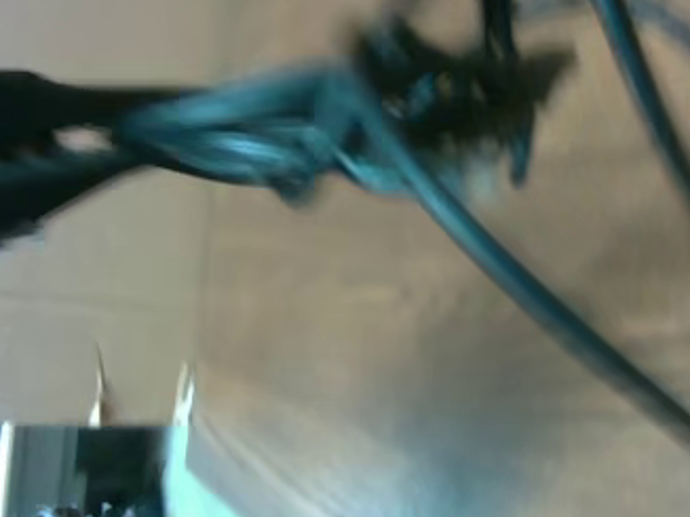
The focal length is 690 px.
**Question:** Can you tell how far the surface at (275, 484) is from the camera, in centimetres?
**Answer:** 67.7

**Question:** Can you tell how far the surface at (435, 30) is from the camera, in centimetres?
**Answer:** 52.7

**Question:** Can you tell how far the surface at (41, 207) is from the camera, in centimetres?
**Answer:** 18.1

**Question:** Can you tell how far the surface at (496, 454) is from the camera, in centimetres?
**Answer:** 41.3

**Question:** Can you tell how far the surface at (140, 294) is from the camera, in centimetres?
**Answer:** 88.9

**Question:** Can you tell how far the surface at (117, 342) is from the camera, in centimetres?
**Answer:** 87.6

